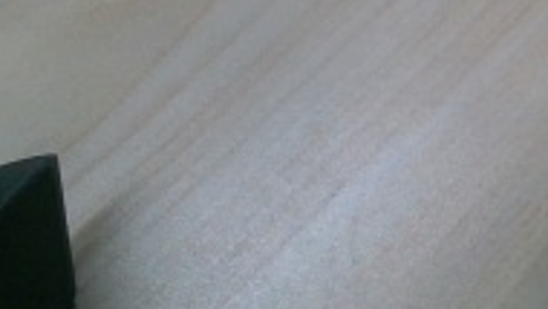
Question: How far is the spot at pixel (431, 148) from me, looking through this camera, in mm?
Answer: 119 millimeters

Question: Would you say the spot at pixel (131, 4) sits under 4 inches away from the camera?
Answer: No

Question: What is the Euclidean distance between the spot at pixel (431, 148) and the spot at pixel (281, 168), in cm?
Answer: 2.9 centimeters

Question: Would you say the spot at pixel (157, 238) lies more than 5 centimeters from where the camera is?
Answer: Yes

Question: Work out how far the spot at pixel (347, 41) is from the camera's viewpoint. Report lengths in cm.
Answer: 13.2 centimeters

